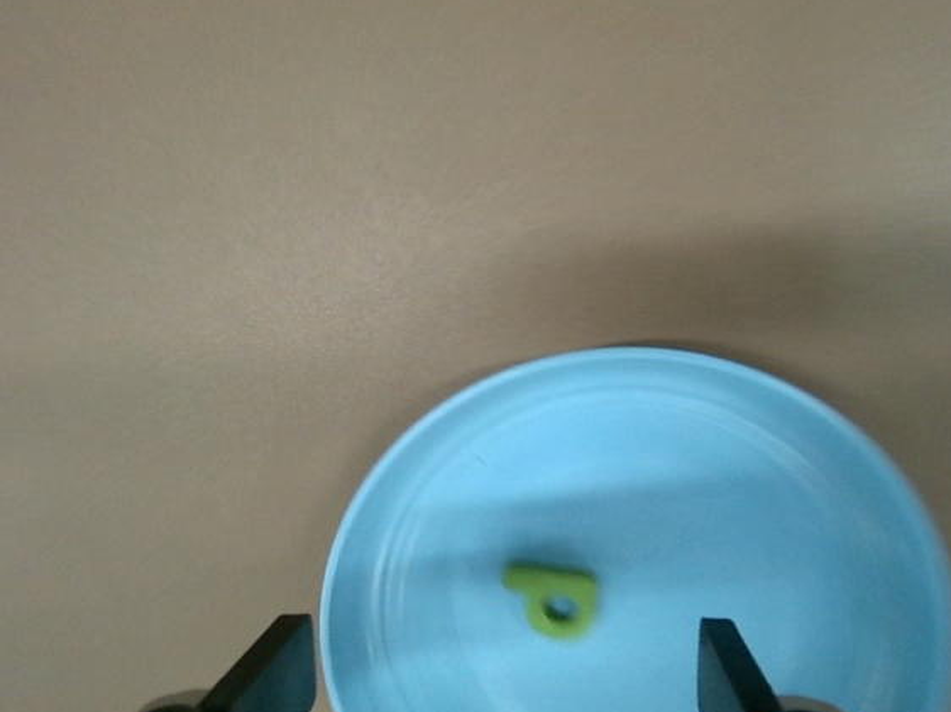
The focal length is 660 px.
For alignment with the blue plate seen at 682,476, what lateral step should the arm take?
right 5.5 cm
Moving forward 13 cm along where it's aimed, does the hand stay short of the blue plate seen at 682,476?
no
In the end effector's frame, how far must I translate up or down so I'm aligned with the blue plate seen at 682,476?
up 3.5 cm
